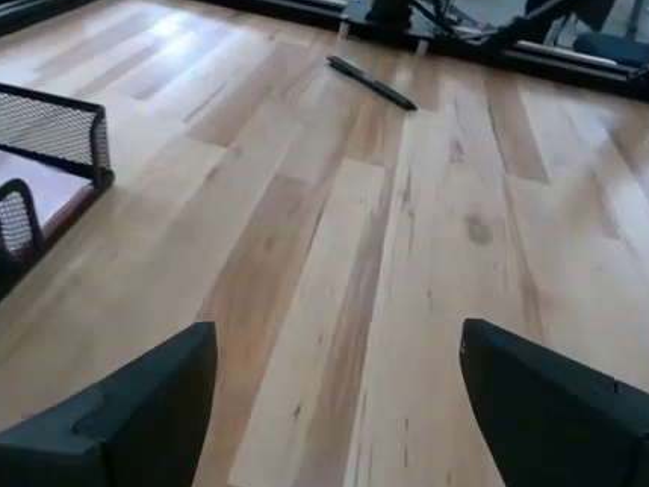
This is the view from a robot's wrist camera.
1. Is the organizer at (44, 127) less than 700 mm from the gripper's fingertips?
yes
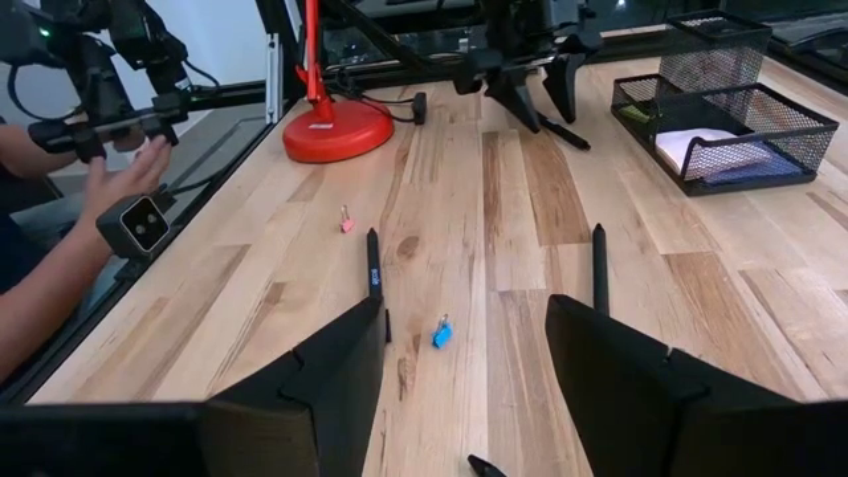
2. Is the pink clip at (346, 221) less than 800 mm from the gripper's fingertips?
yes
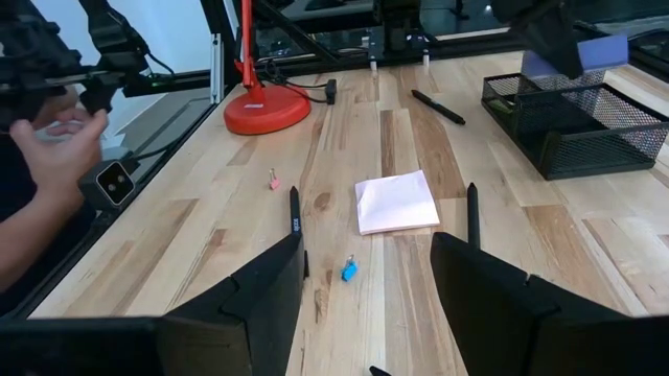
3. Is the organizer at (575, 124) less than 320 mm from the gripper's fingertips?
no
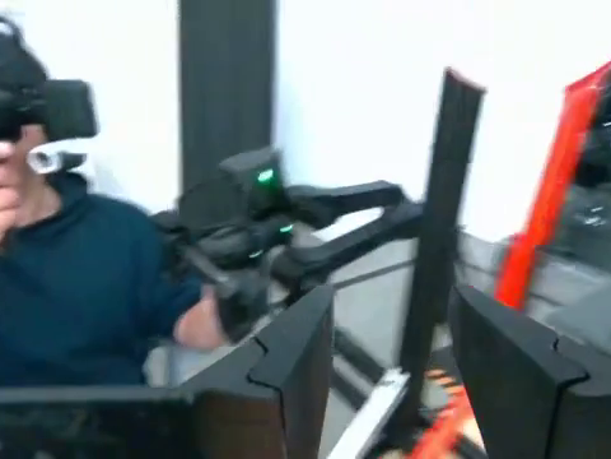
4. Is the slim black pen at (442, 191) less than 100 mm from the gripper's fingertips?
no
